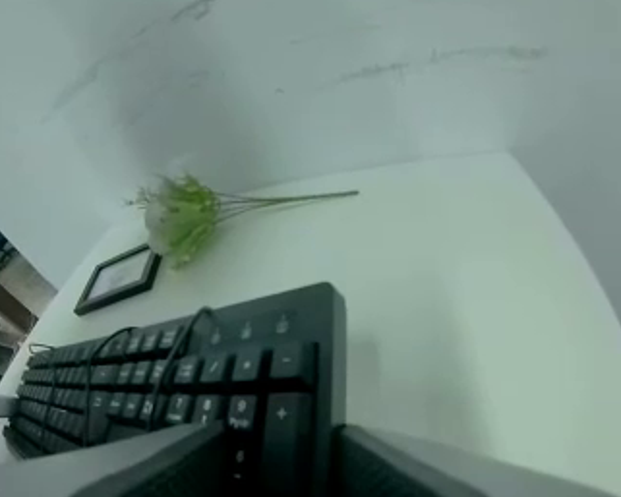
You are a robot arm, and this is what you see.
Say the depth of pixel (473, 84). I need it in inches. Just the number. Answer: 13.5
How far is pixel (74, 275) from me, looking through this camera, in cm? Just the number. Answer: 49.1
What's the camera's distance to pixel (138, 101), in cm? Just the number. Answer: 41.4
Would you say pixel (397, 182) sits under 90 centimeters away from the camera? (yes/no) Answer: yes
